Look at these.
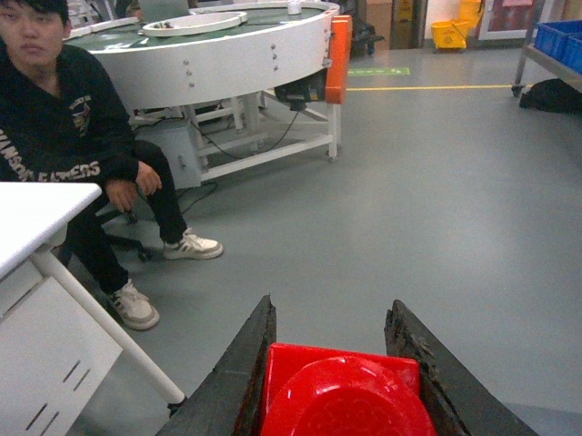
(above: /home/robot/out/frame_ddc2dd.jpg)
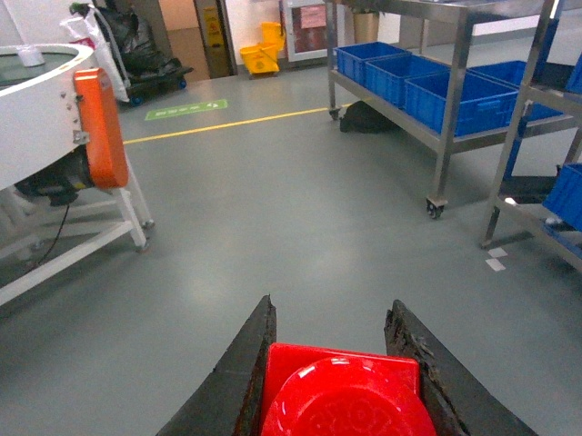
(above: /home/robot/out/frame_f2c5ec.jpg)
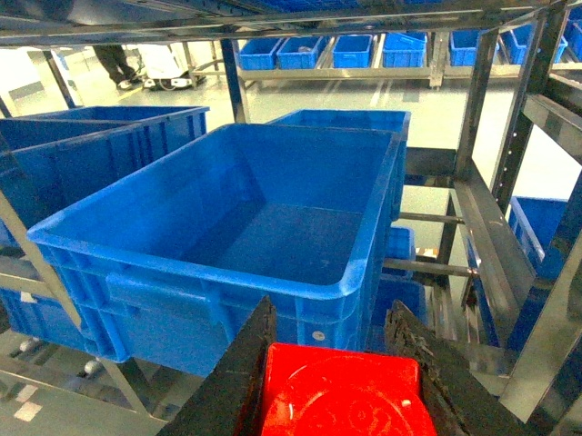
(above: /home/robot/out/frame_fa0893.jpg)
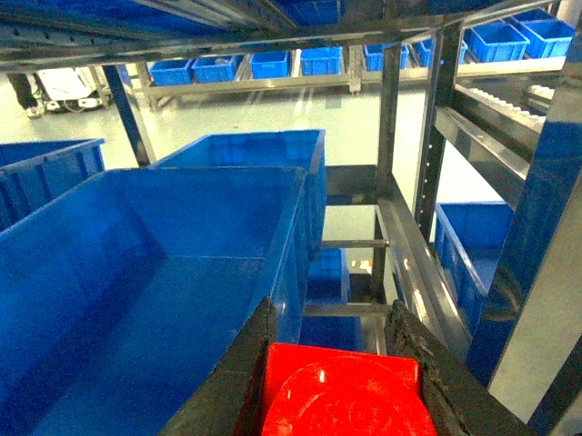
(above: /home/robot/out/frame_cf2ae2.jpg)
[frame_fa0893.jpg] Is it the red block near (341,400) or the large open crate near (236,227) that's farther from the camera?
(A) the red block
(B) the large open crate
(B) the large open crate
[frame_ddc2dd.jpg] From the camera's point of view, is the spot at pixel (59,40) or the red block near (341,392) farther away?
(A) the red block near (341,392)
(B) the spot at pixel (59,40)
(B) the spot at pixel (59,40)
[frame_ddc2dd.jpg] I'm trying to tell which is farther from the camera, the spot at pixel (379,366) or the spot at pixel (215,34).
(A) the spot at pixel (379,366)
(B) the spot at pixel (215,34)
(B) the spot at pixel (215,34)
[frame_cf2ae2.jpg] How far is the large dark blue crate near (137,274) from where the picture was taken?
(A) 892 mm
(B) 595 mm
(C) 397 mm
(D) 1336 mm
(B) 595 mm
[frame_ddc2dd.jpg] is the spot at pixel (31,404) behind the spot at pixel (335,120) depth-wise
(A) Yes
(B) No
(B) No
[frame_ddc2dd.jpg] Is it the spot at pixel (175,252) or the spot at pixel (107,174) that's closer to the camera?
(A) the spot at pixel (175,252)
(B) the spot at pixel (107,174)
(B) the spot at pixel (107,174)
